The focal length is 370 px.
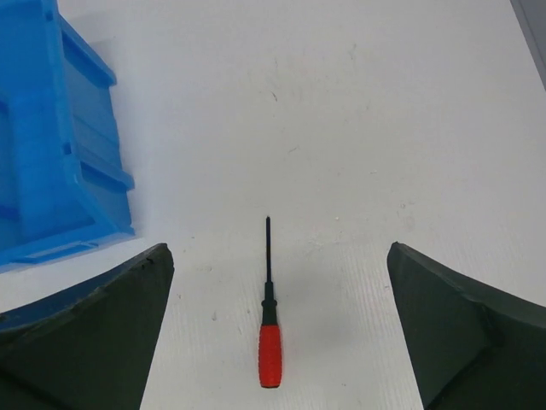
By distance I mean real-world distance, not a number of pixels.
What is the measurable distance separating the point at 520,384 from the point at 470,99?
40.1cm

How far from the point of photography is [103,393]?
0.094m

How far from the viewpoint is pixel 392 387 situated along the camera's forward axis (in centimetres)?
34.8

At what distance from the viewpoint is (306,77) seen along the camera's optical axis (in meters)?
0.425

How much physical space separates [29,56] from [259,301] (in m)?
0.368

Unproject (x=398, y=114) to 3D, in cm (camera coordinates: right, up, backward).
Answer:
(13.9, 9.9, -40.2)

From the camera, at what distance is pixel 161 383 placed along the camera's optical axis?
1.226 ft

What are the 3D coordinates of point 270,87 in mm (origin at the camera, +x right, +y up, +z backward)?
(-3, 136, -428)

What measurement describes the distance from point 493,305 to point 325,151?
13.04 inches

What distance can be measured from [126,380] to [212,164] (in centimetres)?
32.5

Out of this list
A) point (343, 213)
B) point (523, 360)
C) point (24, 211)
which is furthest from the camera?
point (24, 211)

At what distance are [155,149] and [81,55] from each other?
12.0 centimetres

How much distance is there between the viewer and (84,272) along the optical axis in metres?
0.406

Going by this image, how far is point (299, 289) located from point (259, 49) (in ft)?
0.924

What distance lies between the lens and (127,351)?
0.108 metres

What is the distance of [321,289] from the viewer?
1.229 feet

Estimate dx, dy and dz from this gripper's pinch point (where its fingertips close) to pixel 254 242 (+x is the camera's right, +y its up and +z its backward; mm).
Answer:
(-23, -20, -243)

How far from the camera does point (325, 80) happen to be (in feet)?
1.381

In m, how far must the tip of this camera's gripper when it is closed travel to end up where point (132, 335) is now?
0.063

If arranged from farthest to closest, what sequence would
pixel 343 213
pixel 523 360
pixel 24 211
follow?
pixel 24 211 → pixel 343 213 → pixel 523 360

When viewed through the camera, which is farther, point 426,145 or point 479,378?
point 426,145

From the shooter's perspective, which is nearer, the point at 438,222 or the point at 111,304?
the point at 111,304

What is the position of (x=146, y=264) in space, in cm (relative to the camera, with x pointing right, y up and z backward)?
(-4.2, -2.0, -12.3)

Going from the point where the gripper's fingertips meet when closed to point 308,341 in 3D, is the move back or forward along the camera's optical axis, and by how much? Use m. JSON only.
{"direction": "forward", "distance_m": 0.217}

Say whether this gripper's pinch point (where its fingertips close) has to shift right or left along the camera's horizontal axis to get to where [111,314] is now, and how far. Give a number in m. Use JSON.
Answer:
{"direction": "left", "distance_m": 0.046}

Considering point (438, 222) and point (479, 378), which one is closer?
point (479, 378)

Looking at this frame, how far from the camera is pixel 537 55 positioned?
39.7 centimetres
